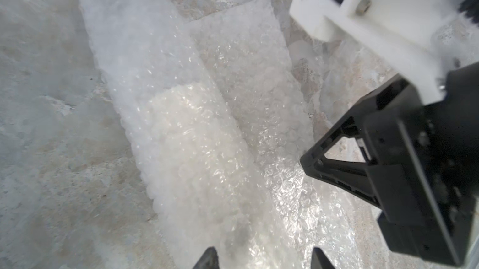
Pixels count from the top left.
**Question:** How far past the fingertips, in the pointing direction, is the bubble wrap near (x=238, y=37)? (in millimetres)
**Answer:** 160 mm

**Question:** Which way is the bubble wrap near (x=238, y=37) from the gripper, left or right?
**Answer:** left

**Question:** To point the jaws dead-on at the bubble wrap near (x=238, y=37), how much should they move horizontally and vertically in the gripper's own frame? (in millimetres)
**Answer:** 25 mm to the left, 75 mm up

